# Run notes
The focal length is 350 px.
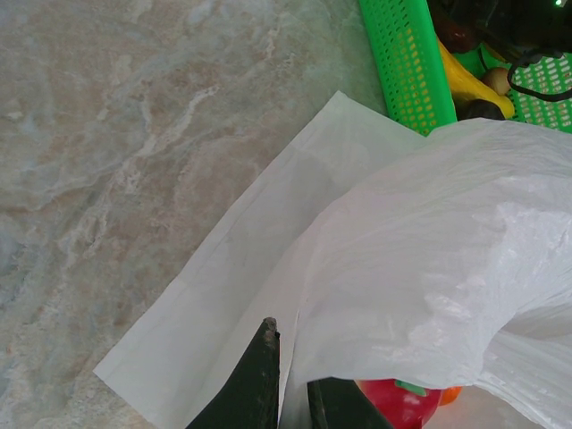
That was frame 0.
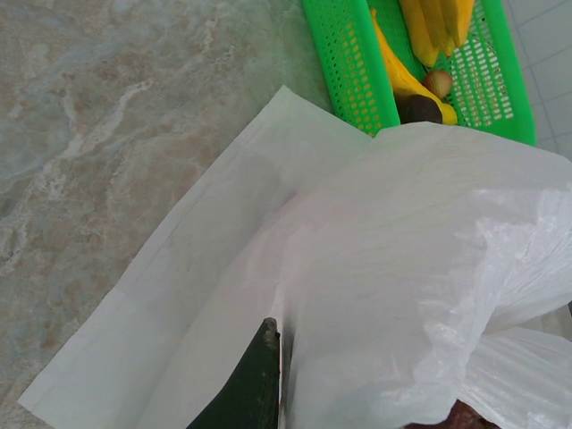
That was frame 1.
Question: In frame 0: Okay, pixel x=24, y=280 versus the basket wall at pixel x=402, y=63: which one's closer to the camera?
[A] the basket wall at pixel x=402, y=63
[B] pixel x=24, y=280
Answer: [B] pixel x=24, y=280

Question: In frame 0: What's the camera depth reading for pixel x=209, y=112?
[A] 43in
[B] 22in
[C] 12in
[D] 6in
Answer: [C] 12in

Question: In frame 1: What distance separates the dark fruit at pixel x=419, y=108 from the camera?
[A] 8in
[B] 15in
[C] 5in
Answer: [B] 15in

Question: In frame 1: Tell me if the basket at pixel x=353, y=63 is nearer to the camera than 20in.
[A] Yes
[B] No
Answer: [A] Yes

